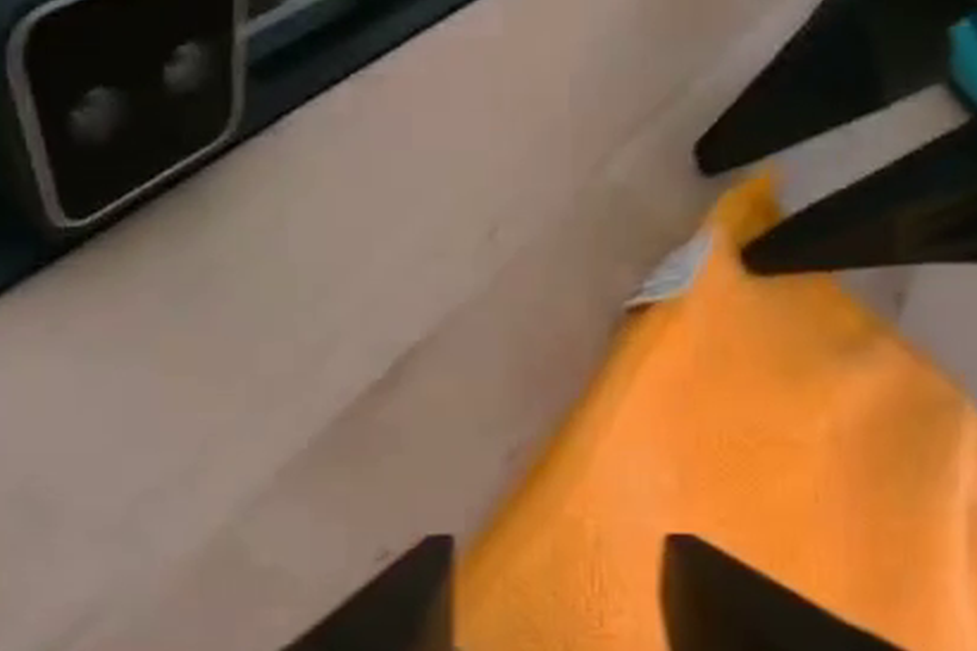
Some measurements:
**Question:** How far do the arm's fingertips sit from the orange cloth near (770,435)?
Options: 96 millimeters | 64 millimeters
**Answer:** 96 millimeters

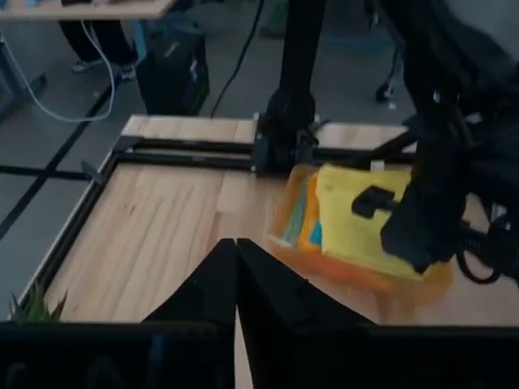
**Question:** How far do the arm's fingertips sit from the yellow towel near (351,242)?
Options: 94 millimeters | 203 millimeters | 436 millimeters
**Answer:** 436 millimeters

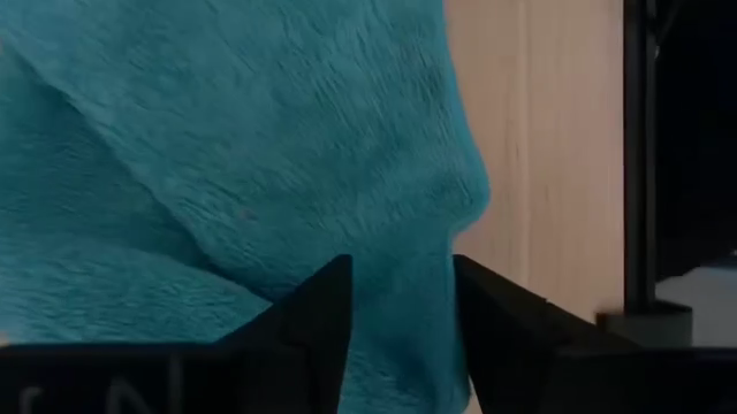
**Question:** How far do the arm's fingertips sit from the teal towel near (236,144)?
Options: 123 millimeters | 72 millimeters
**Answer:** 72 millimeters

